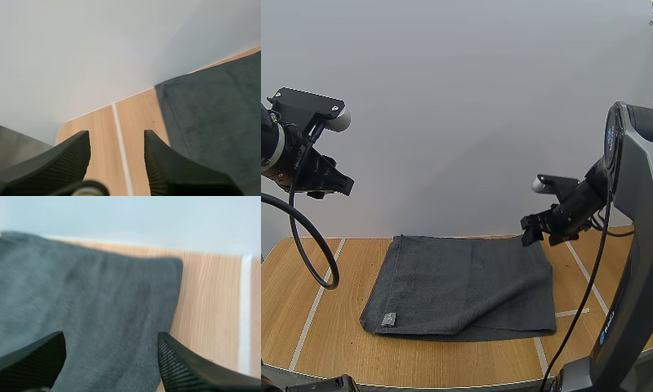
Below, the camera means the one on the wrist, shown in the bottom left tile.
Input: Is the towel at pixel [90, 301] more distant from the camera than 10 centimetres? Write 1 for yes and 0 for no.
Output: 1
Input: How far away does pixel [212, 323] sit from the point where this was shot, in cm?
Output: The camera is 17.5 centimetres from pixel [212, 323].
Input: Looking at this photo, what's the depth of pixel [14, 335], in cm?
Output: 22.8 centimetres from the camera.
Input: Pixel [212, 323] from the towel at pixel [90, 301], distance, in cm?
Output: My estimate is 14.5 centimetres.
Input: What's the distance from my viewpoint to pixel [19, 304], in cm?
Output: Approximately 24.0 centimetres.
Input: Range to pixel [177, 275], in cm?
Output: Roughly 19.8 centimetres from the viewpoint.
